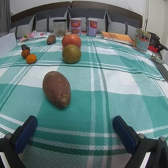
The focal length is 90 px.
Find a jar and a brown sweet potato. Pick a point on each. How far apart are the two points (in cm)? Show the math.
Jar: at (59, 27), depth ≈ 45.4 cm
Brown sweet potato: at (56, 89), depth ≈ 10.9 cm
Gap in the image plane ≈ 40.3 cm
Depth gap = 45.4 − 10.9 = 34.5 cm
Total distance = √(gap in the image plane² + depth gap²) = √(40.3² + 34.5²) = 53.1 cm
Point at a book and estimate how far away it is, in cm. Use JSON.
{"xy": [116, 37], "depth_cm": 44.0}
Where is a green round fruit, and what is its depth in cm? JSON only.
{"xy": [71, 53], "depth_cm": 19.3}
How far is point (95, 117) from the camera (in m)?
0.113
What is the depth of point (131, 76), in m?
0.181
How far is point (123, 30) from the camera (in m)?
0.948
